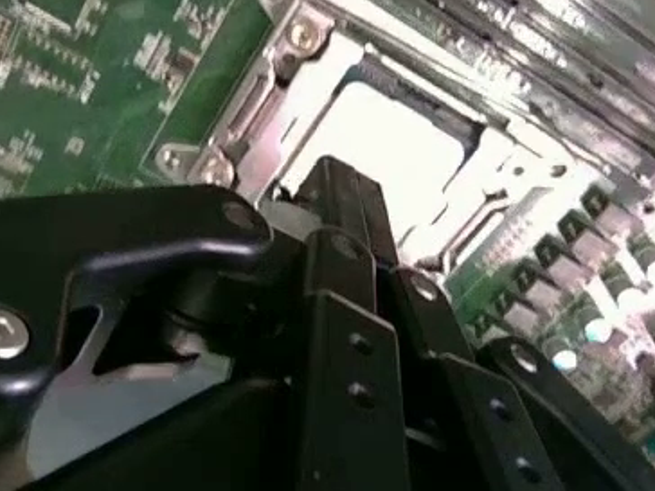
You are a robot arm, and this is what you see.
Is the spot at (134, 195) in front of the spot at (287, 78), as seen from the camera?
=> Yes
Which is closer to the camera if you compare the spot at (177, 130) and the spot at (74, 330)?
=> The spot at (74, 330)
Taking depth into account, what's the distance between the spot at (134, 195) and the spot at (177, 130)?
=> Roughly 9.8 cm
Which sits in front relative to the camera, the spot at (249, 432) or the spot at (605, 169)?
=> The spot at (249, 432)
Along the viewing direction, how far away is the spot at (71, 369)?
=> Roughly 9.2 cm
how far is the spot at (71, 369) from the spot at (74, 330) in real life
=> Roughly 0.5 cm
